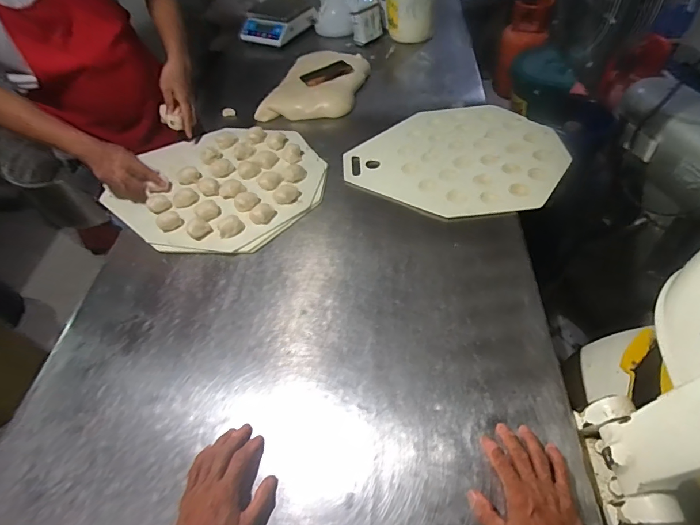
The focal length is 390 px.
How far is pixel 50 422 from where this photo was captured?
0.639 meters

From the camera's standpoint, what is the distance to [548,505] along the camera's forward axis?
17.49 inches

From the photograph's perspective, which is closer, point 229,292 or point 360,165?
point 229,292

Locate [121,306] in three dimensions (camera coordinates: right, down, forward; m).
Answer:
(-0.419, 0.081, 0.767)

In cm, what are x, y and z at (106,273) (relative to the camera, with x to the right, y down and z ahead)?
(-47.0, 2.0, 81.1)

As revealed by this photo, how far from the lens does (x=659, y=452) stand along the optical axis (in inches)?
15.85

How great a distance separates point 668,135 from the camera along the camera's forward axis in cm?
97.7

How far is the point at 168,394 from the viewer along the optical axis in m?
0.636

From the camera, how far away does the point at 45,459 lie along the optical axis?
1.998 feet

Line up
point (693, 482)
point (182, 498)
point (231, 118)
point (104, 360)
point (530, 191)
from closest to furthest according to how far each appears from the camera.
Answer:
point (693, 482) → point (182, 498) → point (104, 360) → point (530, 191) → point (231, 118)

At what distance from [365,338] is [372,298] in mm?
82

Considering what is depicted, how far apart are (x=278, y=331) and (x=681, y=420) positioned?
21.95 inches

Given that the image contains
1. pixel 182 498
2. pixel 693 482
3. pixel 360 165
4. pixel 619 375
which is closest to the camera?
pixel 693 482

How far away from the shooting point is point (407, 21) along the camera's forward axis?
1.231 m

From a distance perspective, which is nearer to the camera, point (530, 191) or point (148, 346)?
point (148, 346)

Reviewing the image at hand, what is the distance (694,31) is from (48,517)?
1955mm

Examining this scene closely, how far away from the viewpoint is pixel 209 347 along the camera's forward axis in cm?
68.1

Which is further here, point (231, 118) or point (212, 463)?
point (231, 118)

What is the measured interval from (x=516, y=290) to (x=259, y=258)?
0.492 meters

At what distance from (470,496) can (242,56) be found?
4.628 ft

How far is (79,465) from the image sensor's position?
23.47 inches

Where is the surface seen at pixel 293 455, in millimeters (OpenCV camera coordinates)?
(-76, 268, 555)

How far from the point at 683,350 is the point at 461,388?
0.921 feet
